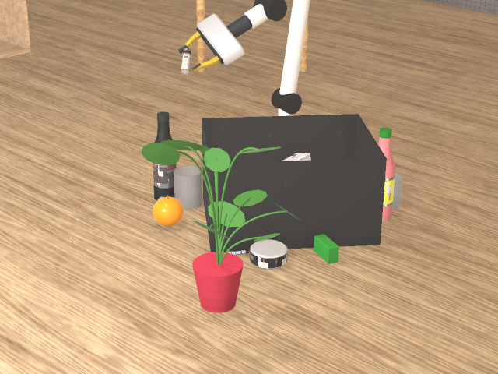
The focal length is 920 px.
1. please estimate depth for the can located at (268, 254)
2.04 metres
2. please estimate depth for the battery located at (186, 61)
2.45 metres
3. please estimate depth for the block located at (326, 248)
2.07 metres
